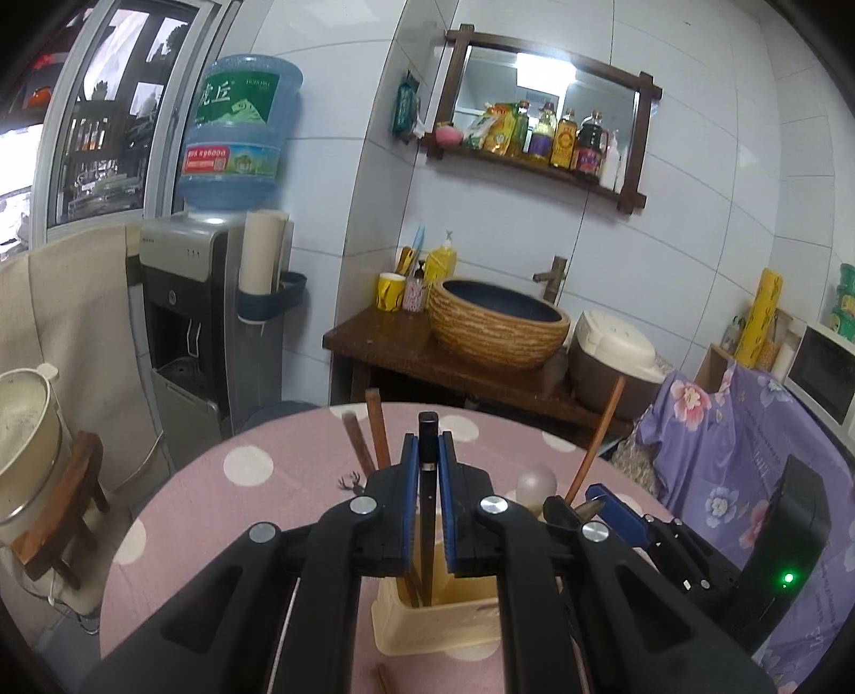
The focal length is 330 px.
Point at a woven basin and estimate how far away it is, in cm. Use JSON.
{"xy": [497, 331], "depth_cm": 70.9}
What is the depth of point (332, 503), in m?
0.35
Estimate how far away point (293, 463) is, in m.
0.39
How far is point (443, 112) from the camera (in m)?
0.88
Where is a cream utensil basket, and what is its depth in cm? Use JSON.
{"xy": [427, 628], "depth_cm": 15.6}
